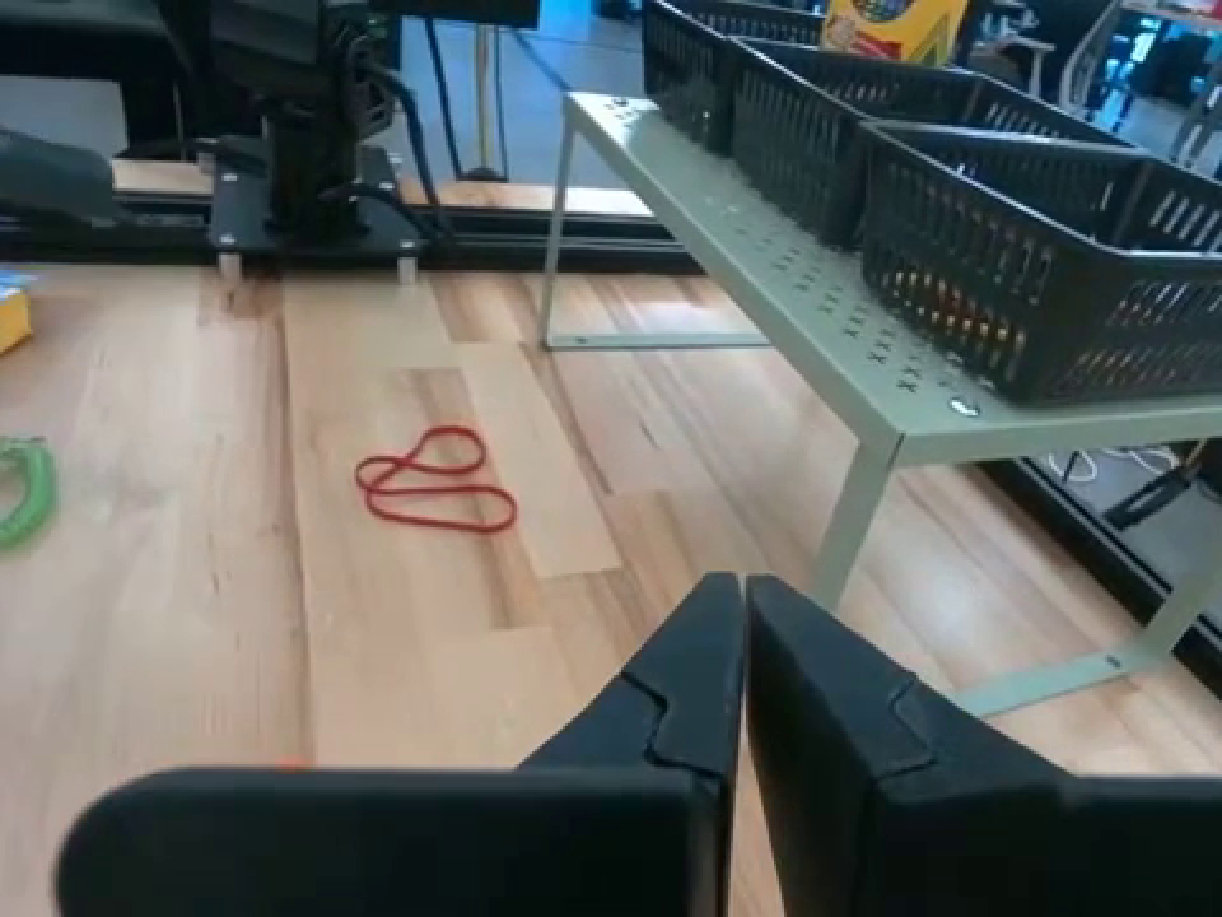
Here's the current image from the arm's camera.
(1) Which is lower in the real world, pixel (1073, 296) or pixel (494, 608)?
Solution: Pixel (494, 608)
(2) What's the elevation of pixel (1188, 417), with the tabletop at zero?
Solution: About 0.151 m
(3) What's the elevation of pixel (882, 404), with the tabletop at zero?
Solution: About 0.152 m
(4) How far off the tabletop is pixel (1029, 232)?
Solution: About 0.202 m
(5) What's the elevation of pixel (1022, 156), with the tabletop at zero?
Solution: About 0.201 m
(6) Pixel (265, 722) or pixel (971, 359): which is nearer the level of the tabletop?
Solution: Pixel (265, 722)
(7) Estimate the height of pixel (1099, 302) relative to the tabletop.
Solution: About 0.192 m
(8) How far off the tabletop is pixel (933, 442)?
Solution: About 0.149 m
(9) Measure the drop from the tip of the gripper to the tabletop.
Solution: About 0.185 m
